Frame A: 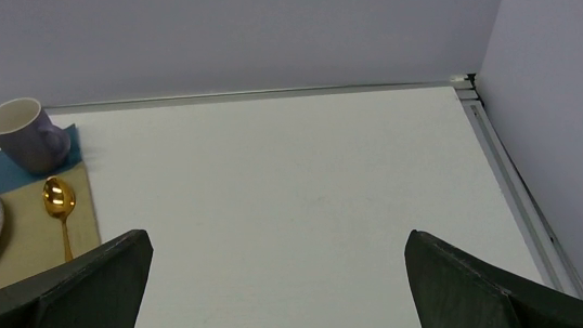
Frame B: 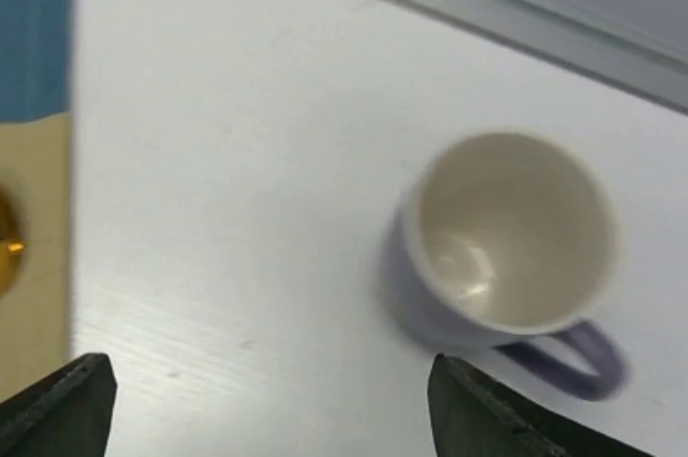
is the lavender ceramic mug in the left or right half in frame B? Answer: Right.
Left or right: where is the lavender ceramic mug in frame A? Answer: Left.
